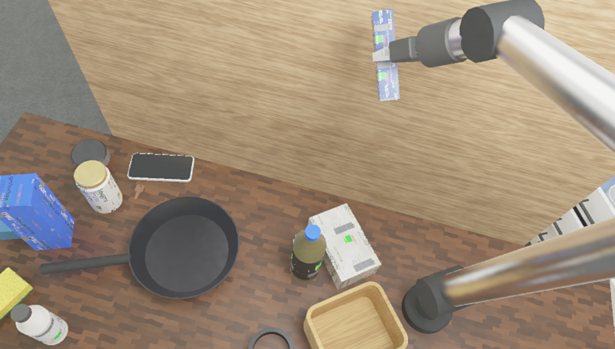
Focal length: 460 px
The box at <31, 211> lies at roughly 861 millimeters from the camera.
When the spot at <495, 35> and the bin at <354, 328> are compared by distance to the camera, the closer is the spot at <495, 35>.
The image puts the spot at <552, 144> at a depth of 1164 millimeters.
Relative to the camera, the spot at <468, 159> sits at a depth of 1299 millimeters.
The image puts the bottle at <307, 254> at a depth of 895 millimeters.
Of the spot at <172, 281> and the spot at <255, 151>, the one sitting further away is the spot at <255, 151>.
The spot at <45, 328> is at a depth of 841 millimeters.
